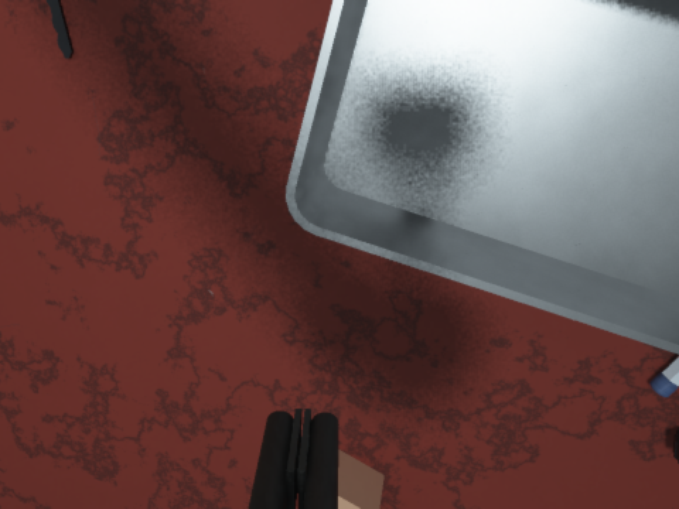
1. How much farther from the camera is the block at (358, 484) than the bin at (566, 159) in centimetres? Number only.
7.1
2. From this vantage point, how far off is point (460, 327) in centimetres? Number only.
32.2
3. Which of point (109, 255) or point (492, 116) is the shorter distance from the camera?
point (492, 116)
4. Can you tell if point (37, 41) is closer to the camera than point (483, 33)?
No
